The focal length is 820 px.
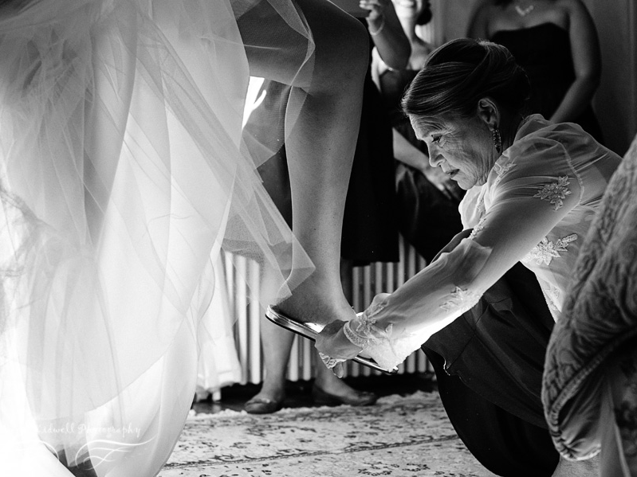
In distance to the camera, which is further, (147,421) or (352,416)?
(352,416)

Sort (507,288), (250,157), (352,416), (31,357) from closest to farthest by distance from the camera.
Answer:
(31,357), (250,157), (507,288), (352,416)

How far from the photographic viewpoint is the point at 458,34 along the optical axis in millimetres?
2976

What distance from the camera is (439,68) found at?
1.18 m

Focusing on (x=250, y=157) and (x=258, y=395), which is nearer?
(x=250, y=157)

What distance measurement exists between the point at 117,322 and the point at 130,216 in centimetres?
13

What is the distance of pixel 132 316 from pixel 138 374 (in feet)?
0.24

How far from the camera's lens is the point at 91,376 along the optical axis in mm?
970

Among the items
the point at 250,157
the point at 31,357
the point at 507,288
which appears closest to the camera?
the point at 31,357

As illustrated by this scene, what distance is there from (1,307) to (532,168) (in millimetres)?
690

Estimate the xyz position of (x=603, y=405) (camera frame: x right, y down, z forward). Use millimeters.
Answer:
(223, 131, 642)

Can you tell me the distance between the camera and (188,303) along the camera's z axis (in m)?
1.02

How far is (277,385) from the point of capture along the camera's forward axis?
2296 mm

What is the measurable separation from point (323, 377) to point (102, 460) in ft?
4.31

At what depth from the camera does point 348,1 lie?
155 centimetres

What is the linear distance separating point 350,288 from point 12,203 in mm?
1526

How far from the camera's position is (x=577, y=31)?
8.58 ft

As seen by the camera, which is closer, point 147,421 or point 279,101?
point 147,421

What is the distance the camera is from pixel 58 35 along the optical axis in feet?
3.40

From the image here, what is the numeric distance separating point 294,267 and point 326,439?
78 centimetres

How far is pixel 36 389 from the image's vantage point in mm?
972

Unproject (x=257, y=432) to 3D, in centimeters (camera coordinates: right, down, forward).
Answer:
(-14, 46, 194)

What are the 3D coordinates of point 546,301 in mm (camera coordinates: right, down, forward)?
(375, 103, 1346)
